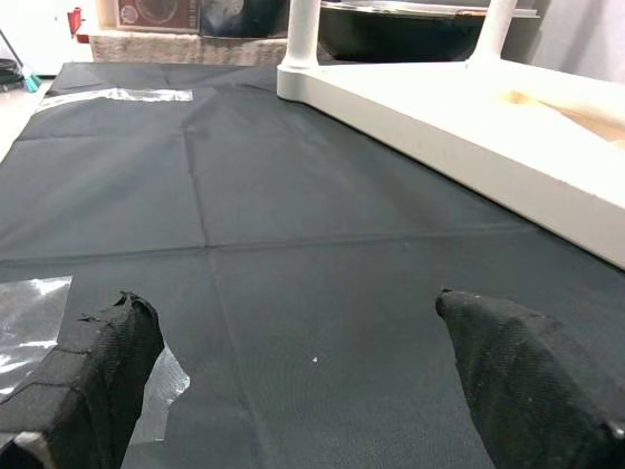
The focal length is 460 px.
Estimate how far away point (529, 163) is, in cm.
33.5
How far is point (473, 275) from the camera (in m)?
0.267
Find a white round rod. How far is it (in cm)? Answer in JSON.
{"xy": [301, 55], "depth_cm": 56.7}
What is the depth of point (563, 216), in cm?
31.4
